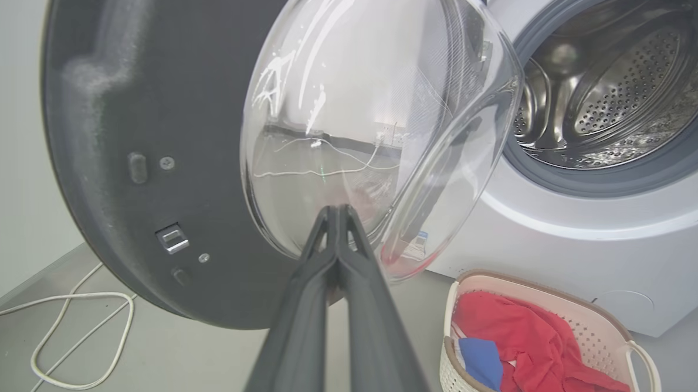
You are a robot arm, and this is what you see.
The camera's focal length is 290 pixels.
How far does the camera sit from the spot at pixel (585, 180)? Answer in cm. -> 48.6 cm
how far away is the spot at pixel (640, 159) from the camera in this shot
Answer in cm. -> 46.0 cm
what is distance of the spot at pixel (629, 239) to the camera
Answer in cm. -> 48.4 cm
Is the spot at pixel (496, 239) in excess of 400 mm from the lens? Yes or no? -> yes
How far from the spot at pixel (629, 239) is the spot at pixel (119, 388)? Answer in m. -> 0.981 m
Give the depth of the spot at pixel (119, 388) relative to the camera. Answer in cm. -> 53.7 cm
